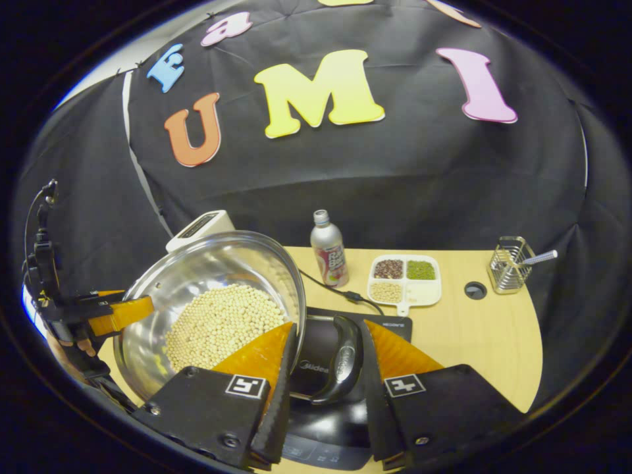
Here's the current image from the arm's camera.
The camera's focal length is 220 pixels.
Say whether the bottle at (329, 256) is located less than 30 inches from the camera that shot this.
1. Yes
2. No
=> 1. Yes
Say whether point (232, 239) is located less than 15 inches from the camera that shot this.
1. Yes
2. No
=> 1. Yes
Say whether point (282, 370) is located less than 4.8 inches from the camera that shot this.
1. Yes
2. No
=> 1. Yes
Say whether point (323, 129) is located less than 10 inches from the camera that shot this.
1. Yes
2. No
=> 2. No
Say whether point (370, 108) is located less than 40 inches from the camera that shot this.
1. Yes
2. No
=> 1. Yes
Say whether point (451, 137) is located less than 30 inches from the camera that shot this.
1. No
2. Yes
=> 2. Yes
